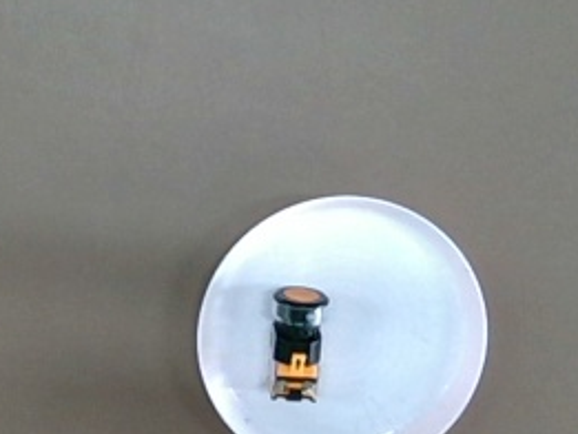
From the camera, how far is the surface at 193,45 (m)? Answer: Roughly 0.540 m.
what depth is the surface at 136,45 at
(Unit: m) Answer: The depth is 0.536 m.
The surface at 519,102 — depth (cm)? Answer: I'd estimate 56.6 cm.
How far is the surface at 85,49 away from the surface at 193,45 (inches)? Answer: Straight line: 2.7 in.
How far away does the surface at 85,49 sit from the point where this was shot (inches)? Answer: 21.0 in from the camera.
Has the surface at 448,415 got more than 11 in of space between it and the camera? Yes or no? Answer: Yes.
